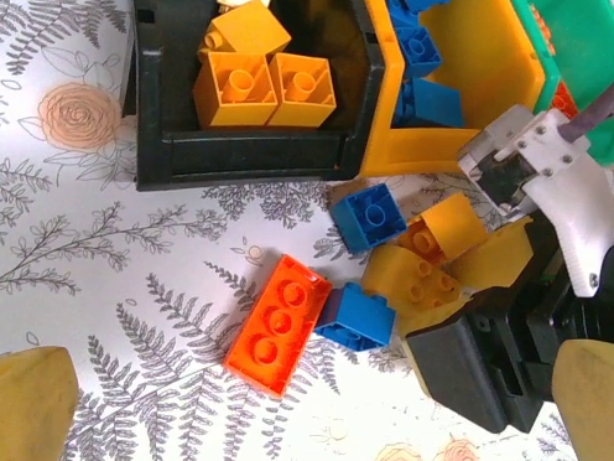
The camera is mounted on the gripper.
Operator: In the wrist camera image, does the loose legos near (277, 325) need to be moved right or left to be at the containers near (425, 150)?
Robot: Right
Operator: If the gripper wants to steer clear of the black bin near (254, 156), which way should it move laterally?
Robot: Right
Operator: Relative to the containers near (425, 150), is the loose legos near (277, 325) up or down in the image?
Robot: Down
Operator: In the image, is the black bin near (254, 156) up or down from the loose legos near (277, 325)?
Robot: Up
